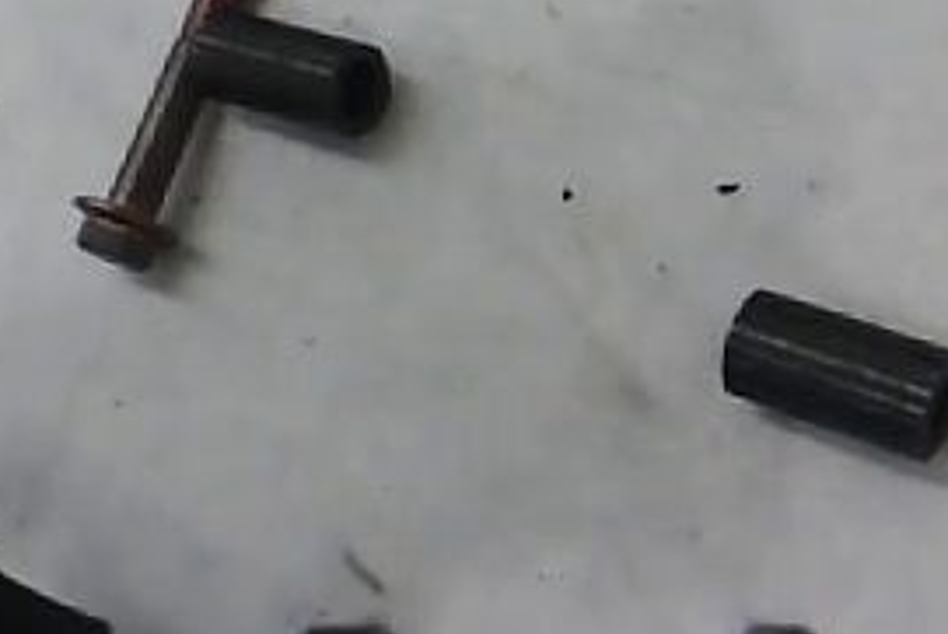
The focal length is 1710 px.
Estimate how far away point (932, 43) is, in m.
0.283
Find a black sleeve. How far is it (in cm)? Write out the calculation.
Location: (844, 373)
Opposite edges: (825, 428), (860, 321)
Size in pixels = sqrt((860 - 825)^2 + (428 - 321)^2) = 113 px
Physical size: about 1.7 cm
Distance = focal length * physical size / size in pixels = 1710 * 1.7 / 113 = 25.7 cm
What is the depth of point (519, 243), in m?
0.305
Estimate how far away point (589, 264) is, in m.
0.298
